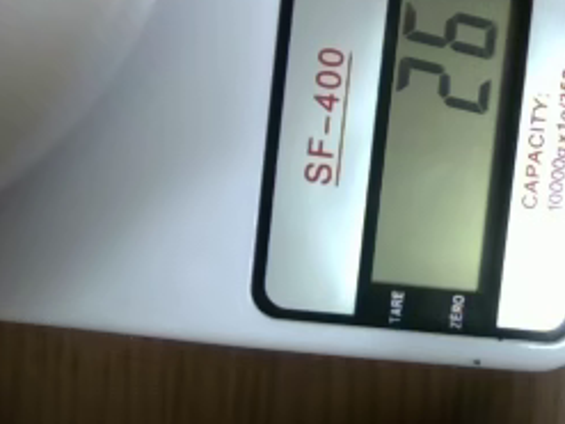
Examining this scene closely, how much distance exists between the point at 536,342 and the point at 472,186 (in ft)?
0.098

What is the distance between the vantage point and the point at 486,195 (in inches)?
4.94

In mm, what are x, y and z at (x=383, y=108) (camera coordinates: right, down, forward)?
(17, -17, 127)

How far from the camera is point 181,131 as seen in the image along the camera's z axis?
129mm

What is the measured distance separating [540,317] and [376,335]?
2.9 centimetres

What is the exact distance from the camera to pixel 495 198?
0.125 m

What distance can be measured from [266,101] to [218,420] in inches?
2.53

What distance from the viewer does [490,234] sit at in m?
0.125

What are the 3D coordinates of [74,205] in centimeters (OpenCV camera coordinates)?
(-3.2, -0.1, 13.1)

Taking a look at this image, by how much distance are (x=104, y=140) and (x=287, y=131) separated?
0.095 feet

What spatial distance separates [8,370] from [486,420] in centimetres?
9.4

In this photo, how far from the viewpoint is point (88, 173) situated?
0.430 feet

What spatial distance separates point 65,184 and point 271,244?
34 mm

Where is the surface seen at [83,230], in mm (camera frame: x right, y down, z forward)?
(-31, 3, 131)

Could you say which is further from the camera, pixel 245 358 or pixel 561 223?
pixel 245 358

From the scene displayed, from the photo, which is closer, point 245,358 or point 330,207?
point 330,207

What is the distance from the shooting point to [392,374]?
14.5cm

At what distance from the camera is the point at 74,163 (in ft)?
0.430

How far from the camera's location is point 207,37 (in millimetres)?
129

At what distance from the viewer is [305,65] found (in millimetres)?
128
